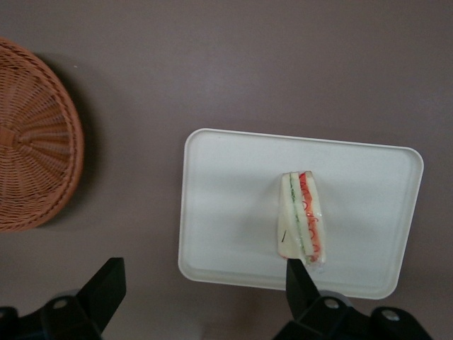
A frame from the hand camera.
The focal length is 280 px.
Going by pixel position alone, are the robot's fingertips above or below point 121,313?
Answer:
above
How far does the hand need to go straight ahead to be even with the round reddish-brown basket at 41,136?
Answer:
0.292 m
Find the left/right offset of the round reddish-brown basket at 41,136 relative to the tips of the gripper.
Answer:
left 0.287 m
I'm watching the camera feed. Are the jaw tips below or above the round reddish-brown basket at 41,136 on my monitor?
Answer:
below
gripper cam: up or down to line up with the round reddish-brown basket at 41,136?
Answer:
up
